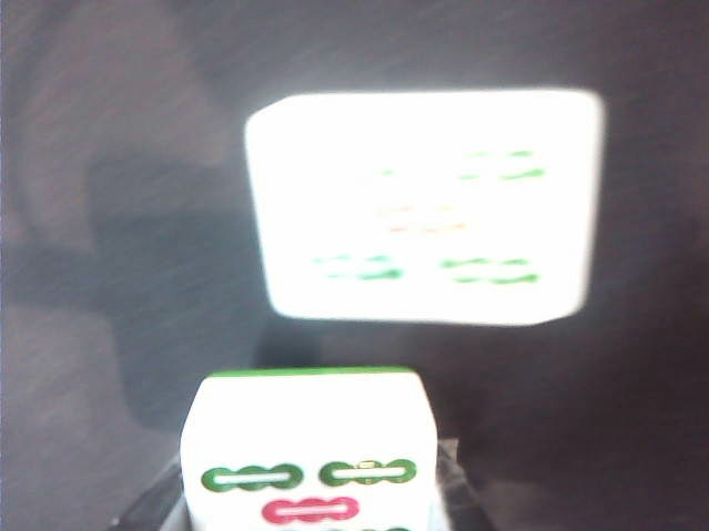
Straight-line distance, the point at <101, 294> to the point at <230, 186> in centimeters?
4.1 cm
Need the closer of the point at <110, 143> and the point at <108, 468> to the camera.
the point at <110, 143>
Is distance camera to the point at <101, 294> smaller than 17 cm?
yes
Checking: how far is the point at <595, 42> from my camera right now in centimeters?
7.8 cm
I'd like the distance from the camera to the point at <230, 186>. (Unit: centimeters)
9.7 cm
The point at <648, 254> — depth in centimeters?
8.9 cm
